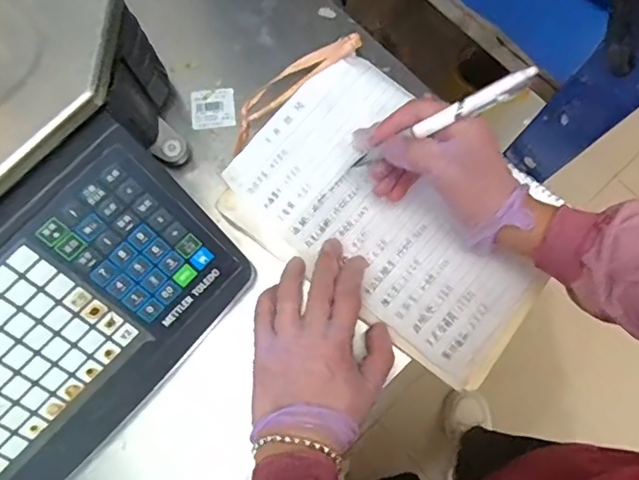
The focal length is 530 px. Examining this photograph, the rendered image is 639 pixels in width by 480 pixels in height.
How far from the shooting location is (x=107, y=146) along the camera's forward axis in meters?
0.35

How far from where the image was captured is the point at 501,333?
42.2 centimetres

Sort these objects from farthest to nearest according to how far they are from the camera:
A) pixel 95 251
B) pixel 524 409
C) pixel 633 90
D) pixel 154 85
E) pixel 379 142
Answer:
pixel 524 409, pixel 154 85, pixel 379 142, pixel 95 251, pixel 633 90

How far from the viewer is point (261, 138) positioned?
1.440 ft

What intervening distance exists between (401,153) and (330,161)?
9.3cm

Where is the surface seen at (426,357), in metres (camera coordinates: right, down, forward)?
(0.085, 0.094, 0.420)

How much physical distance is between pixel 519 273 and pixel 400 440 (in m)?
0.86

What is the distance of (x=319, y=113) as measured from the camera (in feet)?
1.48

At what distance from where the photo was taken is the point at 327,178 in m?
0.45

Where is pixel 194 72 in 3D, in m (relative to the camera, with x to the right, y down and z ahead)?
(-0.118, -0.158, 0.499)

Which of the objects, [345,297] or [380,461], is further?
[380,461]

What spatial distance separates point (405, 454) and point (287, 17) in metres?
0.98

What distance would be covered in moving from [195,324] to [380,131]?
20.7 centimetres

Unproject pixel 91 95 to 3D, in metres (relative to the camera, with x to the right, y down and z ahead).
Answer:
(-0.148, -0.094, 0.344)

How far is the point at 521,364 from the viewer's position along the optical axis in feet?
3.79

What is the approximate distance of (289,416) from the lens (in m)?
0.38

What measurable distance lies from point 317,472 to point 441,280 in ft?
0.59

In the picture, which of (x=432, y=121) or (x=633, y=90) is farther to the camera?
(x=432, y=121)

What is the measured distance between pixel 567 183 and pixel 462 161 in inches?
72.02

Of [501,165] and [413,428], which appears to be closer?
[501,165]

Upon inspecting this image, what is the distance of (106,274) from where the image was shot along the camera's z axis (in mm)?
364

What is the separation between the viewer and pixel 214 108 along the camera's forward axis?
482 millimetres

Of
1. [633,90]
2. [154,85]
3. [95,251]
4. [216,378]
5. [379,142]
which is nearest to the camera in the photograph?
[633,90]
